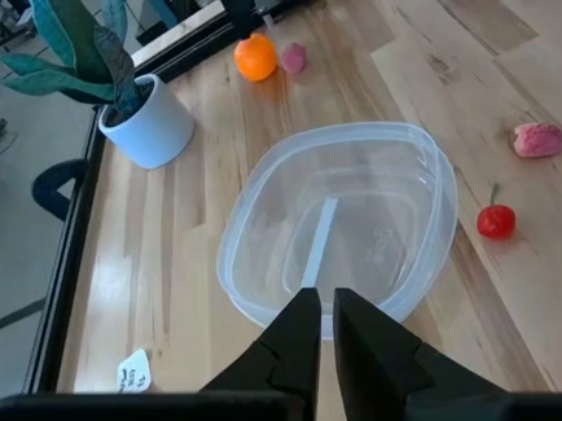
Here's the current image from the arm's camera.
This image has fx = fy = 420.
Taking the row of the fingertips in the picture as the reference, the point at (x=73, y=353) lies below it.
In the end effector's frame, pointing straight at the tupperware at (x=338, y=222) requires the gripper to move down.
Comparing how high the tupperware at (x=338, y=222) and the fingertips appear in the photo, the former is higher.
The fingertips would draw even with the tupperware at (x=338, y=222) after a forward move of 23.4 centimetres.
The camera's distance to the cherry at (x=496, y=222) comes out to 27.1 centimetres.
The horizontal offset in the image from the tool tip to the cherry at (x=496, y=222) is 12.0 centimetres to the right.
